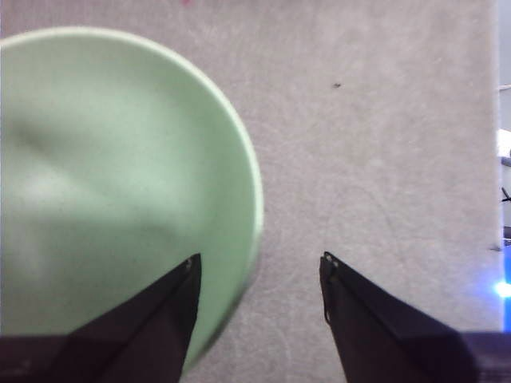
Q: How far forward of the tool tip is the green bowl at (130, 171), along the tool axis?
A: Looks like 8.9 centimeters.
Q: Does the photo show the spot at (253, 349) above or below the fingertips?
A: In the photo, the spot at (253, 349) is below the fingertips.
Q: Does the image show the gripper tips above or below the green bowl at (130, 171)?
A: The gripper tips appear below the green bowl at (130, 171) in the image.
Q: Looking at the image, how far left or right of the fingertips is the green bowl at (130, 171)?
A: Something like 7.7 centimeters left.
